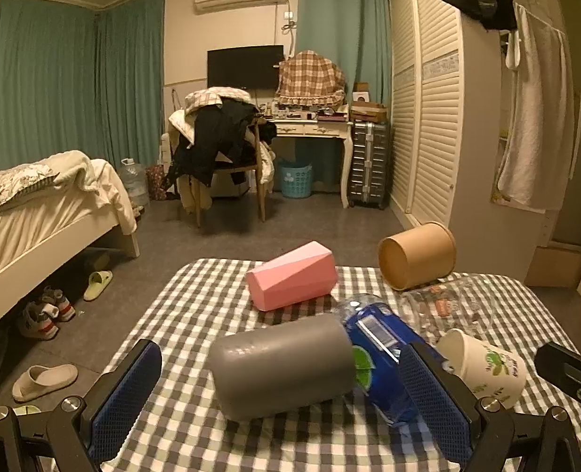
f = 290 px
Input: What distance separates the spot at (374, 130) from the camera?
Output: approx. 2.11 metres
Input: From the camera, how far is the spot at (241, 111)?
Output: approx. 1.50 metres
Input: Let me know the depth of the spot at (119, 396).
Output: approx. 0.07 metres
